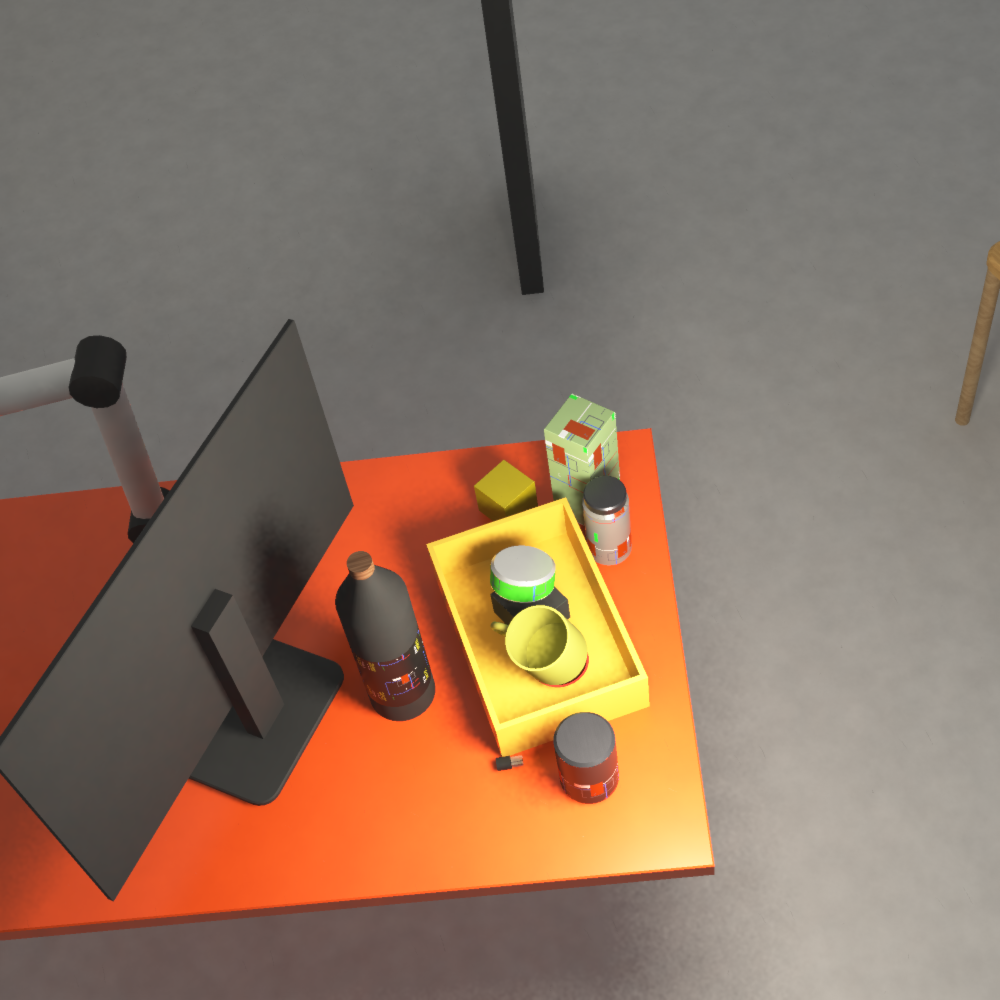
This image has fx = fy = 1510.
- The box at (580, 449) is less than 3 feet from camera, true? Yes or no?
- No
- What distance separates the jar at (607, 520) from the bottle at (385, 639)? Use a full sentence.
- The distance separating the jar at (607, 520) and the bottle at (385, 639) is roughly 1 foot.
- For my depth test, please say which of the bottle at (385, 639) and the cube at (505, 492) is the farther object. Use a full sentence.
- Between the bottle at (385, 639) and the cube at (505, 492), the greater distance from the camera belongs to the cube.
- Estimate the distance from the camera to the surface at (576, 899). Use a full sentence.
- The distance between the lens and the surface at (576, 899) is 8 feet.
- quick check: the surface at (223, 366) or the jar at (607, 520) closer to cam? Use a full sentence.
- Of the jar at (607, 520) and the surface at (223, 366), the one nearer the lens is the jar at (607, 520).
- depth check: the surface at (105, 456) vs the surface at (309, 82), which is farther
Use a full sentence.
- Depth comparison of the surface at (105, 456) and the surface at (309, 82): the farther is the surface at (309, 82).
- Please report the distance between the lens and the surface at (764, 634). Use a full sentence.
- The surface at (764, 634) has a depth from the camera of 9 feet.
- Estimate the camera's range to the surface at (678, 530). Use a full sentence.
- The depth of the surface at (678, 530) is 10 feet.
